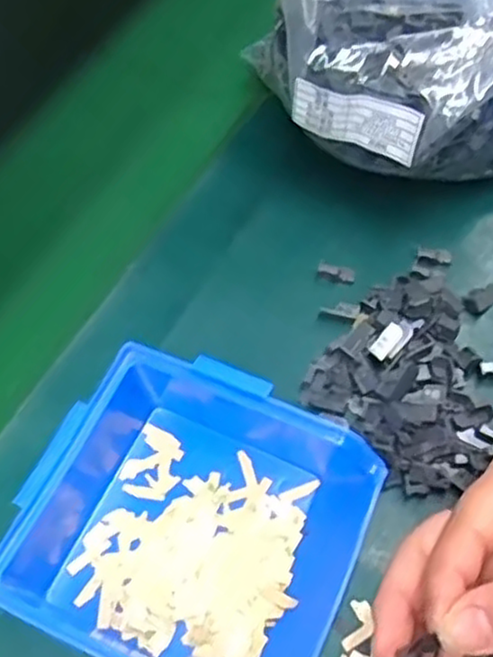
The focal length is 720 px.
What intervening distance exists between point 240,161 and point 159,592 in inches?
10.21

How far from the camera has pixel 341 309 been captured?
414 millimetres

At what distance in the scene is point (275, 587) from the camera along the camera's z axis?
13.59 inches

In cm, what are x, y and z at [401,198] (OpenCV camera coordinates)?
(9.8, -8.1, 43.5)

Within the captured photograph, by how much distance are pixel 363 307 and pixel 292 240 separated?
6.4 centimetres

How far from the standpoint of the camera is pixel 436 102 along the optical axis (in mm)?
353

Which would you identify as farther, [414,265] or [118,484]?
[414,265]

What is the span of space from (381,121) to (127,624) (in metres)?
0.279

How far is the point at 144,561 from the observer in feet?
1.187

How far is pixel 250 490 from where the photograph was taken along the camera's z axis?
37.2 cm

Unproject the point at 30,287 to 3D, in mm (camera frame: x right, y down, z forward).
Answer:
(-168, -34, 593)

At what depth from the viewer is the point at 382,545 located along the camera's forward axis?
1.174 feet

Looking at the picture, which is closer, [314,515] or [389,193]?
[314,515]

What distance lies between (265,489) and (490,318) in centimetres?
16.3

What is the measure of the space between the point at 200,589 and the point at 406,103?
0.262 metres

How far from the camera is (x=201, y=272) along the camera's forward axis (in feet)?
1.435

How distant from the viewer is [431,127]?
365mm

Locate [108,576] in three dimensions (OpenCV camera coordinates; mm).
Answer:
(-64, 118, 362)

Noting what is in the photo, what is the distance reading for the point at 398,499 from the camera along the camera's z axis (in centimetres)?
36.6

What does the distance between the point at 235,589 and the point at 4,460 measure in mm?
138
